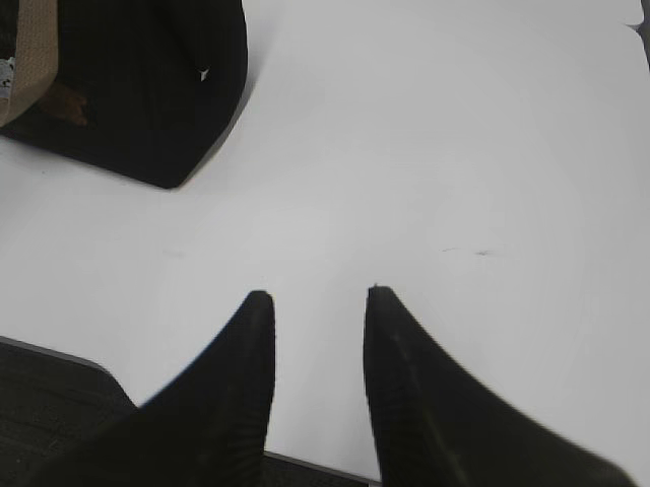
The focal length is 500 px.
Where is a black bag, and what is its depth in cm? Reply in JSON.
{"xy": [145, 91], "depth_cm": 35.3}
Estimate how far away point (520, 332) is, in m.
0.352
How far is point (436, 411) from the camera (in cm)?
7.1
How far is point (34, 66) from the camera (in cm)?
31.4
